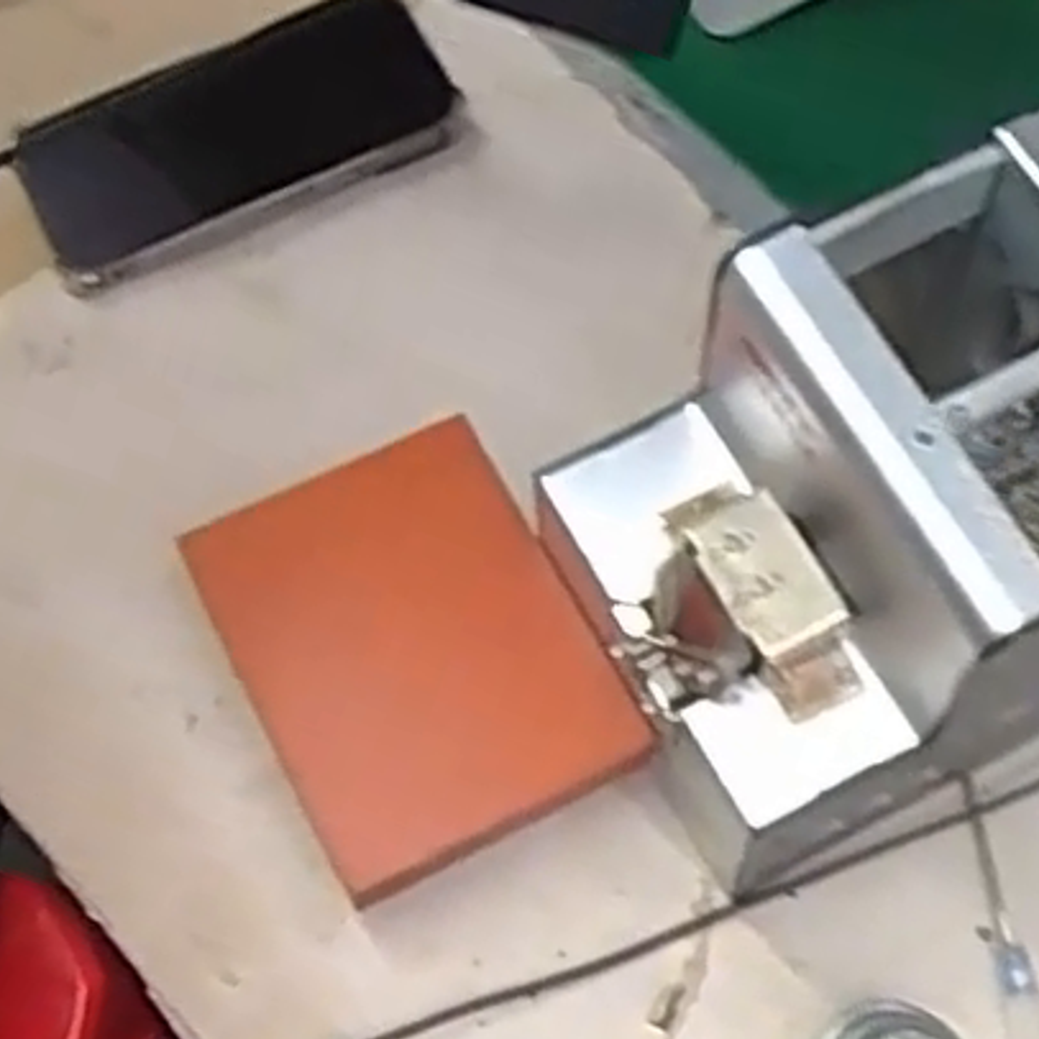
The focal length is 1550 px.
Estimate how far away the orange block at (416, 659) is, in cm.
48.3
